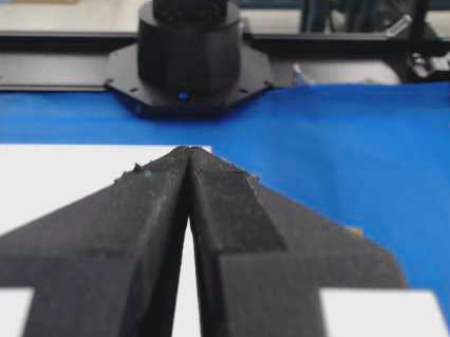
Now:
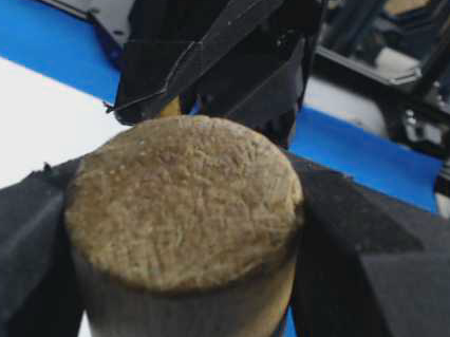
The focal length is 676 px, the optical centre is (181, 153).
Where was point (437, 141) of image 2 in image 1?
[447, 67]
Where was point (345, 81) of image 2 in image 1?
[347, 52]
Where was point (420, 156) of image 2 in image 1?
[427, 86]
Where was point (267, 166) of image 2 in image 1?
moved
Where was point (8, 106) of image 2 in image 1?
[66, 177]
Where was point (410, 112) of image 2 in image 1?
[416, 54]
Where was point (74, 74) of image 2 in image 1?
[109, 135]
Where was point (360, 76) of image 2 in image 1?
[358, 43]
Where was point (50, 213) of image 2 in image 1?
on the gripper
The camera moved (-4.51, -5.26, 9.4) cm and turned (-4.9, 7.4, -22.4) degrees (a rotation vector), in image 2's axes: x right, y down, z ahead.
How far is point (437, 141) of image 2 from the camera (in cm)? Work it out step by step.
Same point in image 1: (447, 67)
Lens distortion: small
Corrected for the turn = (447, 67) rotated by (4.9, -7.4, 22.4) degrees = (377, 102)
Shift in x = 377 - 437 = -60 px
Pixels from centre = 377 - 181 = 196 px
Depth = (focal length * move right - pixels from centre * move ahead) / shift = (676 * (-4.51) - 196 * 9.4) / (-60) = (-3048.76 - 1842.4) / (-60) = -4891.16 / (-60) = 81.5 cm
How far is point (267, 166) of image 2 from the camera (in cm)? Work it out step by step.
Same point in image 1: it moved, so can't triangulate
Estimated depth ≈ 11.7 cm
